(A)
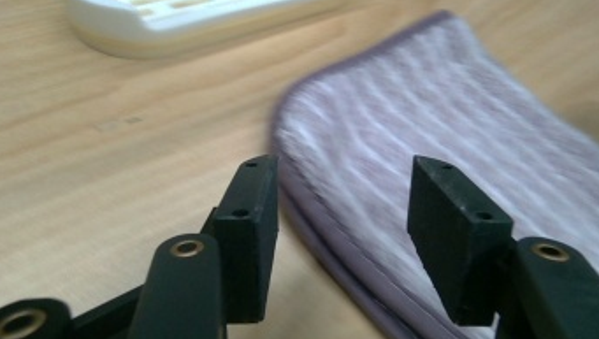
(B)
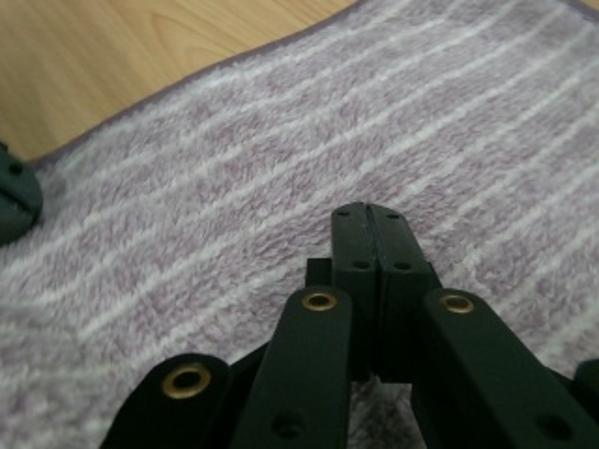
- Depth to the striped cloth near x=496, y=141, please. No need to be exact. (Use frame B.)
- about 133 mm
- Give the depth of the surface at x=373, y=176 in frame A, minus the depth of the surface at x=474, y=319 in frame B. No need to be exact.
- 92 mm
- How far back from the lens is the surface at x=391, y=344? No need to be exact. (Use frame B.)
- about 75 mm
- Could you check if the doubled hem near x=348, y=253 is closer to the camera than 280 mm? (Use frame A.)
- yes
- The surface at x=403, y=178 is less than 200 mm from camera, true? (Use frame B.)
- yes
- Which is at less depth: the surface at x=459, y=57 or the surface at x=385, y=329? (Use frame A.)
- the surface at x=385, y=329
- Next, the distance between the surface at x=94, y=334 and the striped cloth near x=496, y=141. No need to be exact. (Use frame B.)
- about 129 mm
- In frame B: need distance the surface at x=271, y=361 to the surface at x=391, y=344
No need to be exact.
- about 29 mm
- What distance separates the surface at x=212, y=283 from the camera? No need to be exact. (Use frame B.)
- about 95 mm
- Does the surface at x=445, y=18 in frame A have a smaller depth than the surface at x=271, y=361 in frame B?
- no
